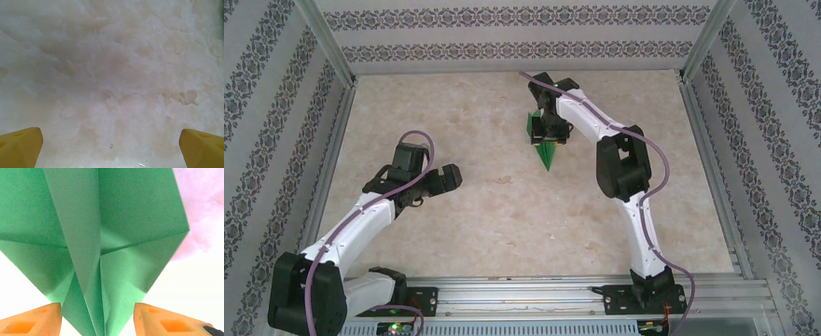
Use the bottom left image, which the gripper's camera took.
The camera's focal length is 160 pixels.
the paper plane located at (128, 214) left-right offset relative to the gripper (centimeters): right: 1.5
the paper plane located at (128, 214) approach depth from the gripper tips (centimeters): 0.8
